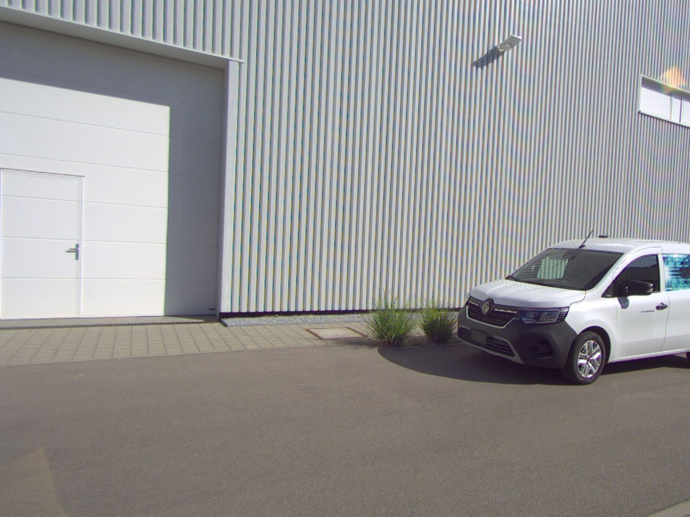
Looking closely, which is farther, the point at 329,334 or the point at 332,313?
the point at 332,313

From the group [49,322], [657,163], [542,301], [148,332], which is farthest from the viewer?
[657,163]

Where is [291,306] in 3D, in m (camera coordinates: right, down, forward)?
(-1.00, 0.88, 8.82)

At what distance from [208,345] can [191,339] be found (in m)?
0.42

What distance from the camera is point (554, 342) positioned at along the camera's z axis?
5109mm

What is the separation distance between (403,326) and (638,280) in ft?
10.7

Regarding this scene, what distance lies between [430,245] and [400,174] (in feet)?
5.35

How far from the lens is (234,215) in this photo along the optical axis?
8.31 metres

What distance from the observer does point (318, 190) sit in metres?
8.91

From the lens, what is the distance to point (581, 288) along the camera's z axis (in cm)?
544

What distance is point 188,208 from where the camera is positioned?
339 inches

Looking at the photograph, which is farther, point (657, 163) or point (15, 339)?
point (657, 163)

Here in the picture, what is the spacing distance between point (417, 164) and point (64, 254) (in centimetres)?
665

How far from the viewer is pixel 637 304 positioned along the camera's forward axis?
18.4 feet

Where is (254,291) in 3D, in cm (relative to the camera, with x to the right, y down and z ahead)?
(-163, 59, 856)

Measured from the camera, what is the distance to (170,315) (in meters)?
8.49

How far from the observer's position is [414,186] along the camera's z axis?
976 cm

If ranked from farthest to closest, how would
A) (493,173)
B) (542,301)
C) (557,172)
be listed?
(557,172) → (493,173) → (542,301)

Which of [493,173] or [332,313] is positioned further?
[493,173]

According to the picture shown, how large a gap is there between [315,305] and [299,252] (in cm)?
105

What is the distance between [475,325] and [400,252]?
13.5 ft

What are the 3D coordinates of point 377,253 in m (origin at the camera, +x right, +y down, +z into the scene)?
(0.68, -0.11, 9.48)

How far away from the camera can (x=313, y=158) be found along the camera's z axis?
29.1 ft
